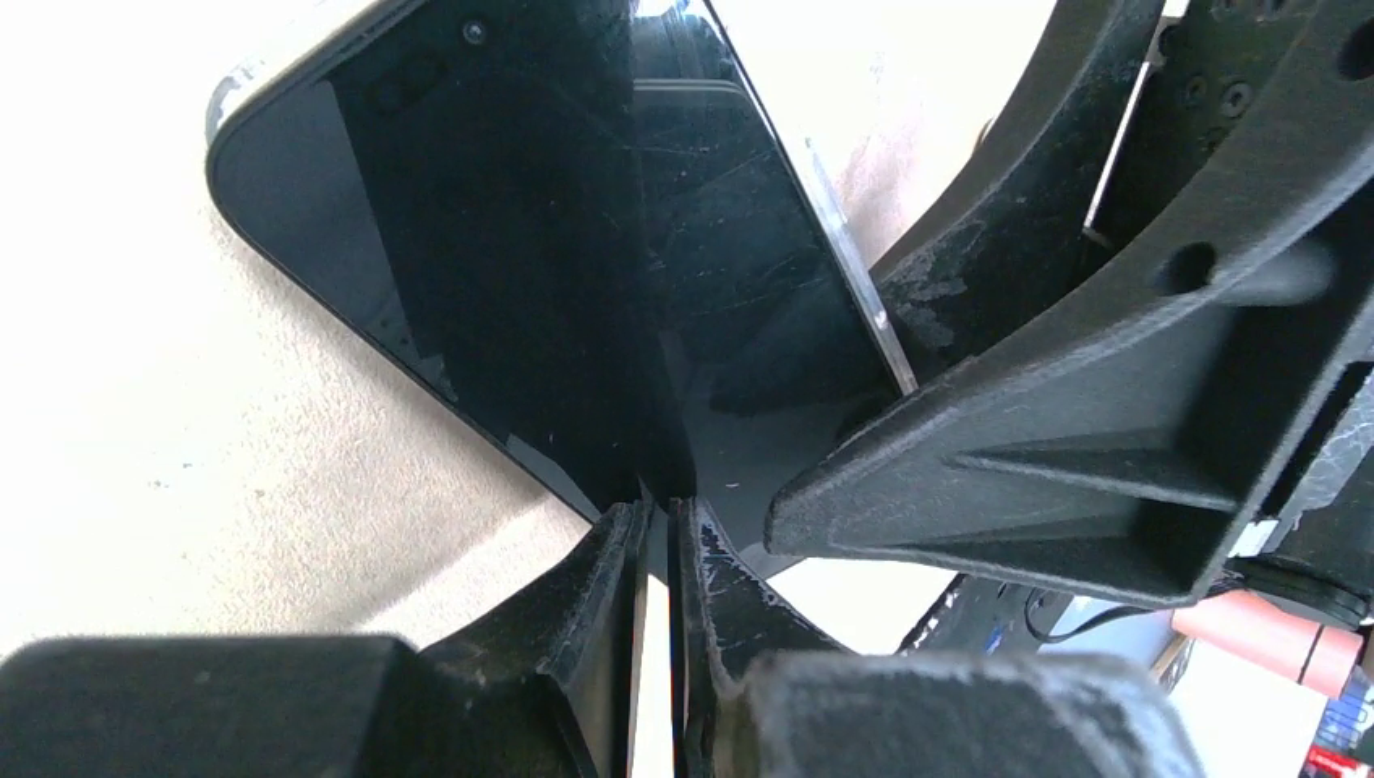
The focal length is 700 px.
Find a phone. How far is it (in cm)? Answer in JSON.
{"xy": [503, 170], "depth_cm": 10.2}
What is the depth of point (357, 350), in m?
0.122
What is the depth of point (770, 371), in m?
0.137
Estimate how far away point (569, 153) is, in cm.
10.3
